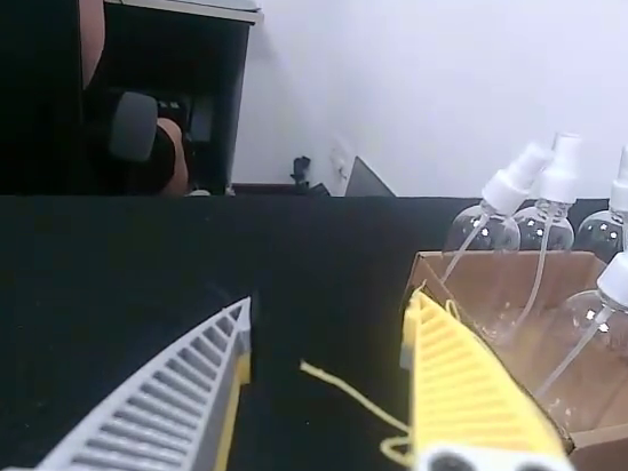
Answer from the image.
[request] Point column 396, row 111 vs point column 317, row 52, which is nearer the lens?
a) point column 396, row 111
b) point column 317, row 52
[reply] a
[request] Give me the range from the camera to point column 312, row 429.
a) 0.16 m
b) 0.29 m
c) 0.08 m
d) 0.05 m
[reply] b
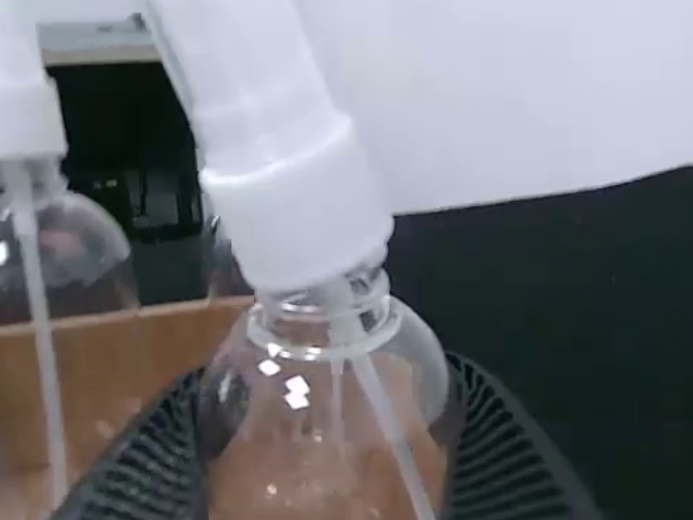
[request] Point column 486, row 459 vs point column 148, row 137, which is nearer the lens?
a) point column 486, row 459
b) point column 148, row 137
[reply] a
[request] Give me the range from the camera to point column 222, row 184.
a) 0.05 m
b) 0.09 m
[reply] b
